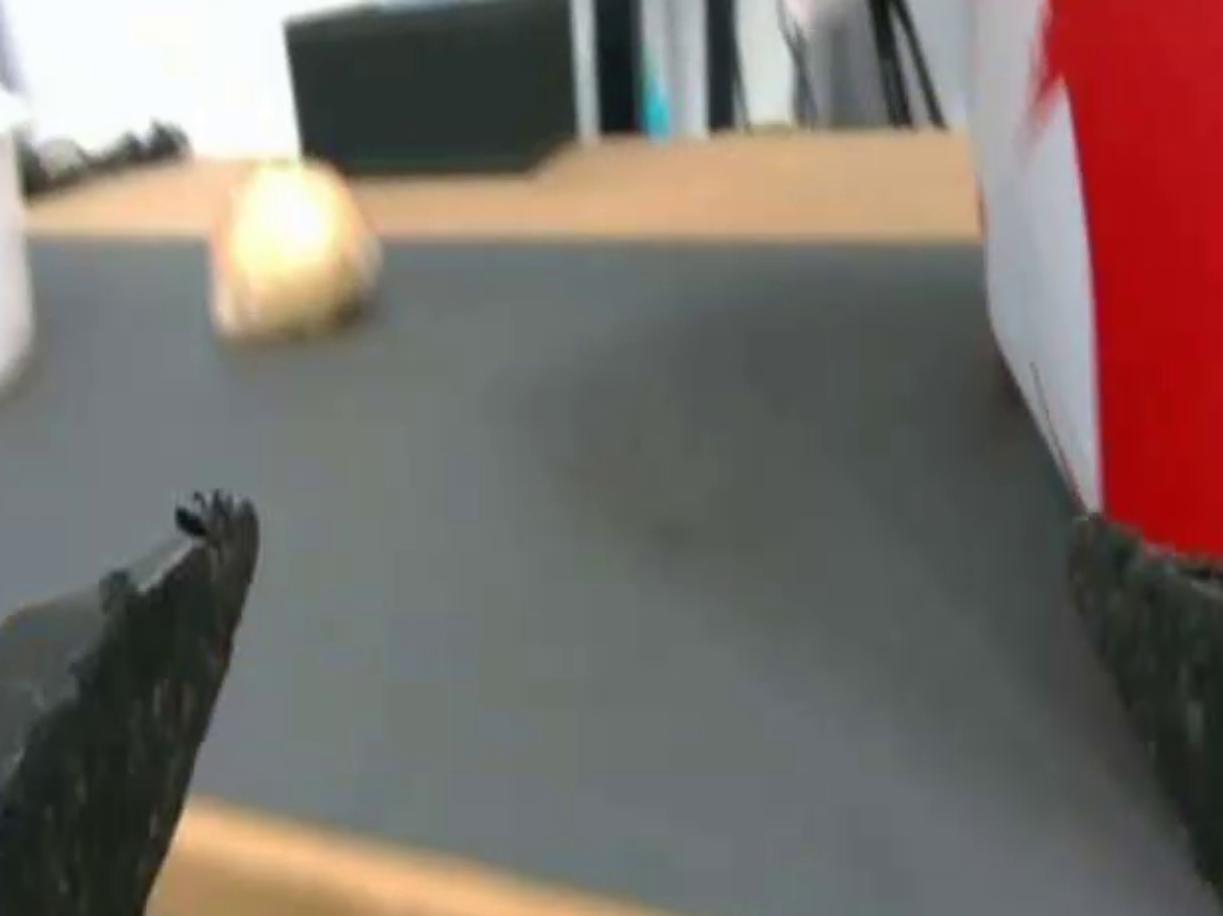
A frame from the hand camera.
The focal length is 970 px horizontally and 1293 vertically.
In reality, the beige lumpy ball @ [293, 256] is 0.079 meters wide.
